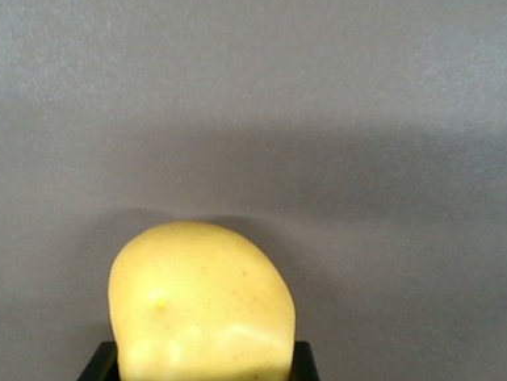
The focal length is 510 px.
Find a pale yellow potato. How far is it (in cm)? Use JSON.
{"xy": [201, 308], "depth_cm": 13.1}
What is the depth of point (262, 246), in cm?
17.4
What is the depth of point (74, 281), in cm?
17.3
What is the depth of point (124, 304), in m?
0.14
